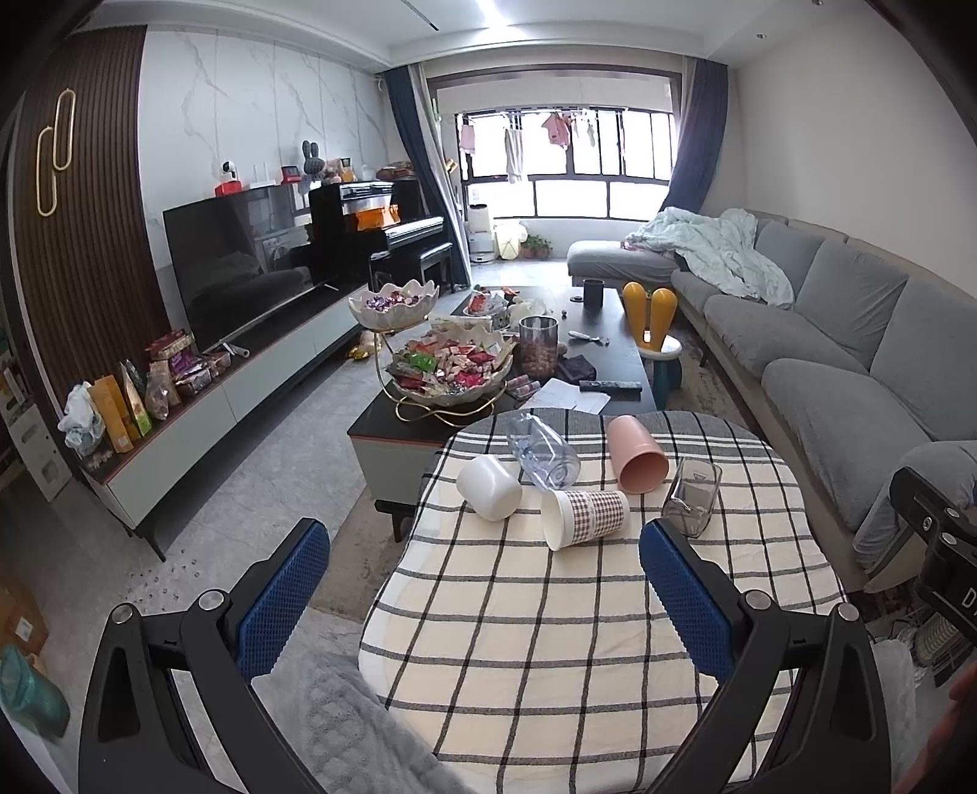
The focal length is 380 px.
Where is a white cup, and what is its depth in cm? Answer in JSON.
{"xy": [490, 488], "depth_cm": 44.8}
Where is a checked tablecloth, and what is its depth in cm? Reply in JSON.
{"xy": [549, 624], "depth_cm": 34.7}
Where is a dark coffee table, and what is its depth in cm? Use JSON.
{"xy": [612, 347], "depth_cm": 111.5}
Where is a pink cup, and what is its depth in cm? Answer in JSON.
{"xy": [636, 453], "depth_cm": 45.4}
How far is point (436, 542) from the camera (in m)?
0.453
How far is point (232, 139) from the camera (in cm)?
128.4
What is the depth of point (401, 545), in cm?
103.9
